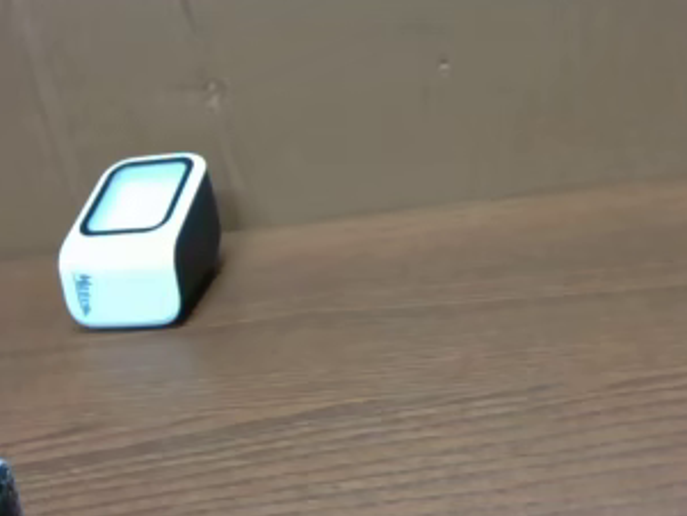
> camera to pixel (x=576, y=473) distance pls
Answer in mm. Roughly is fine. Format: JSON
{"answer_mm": 337}
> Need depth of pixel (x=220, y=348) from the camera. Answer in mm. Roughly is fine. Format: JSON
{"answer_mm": 492}
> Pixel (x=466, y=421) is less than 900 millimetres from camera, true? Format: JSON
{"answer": true}
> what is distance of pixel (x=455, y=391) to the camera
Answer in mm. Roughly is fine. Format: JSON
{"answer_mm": 408}
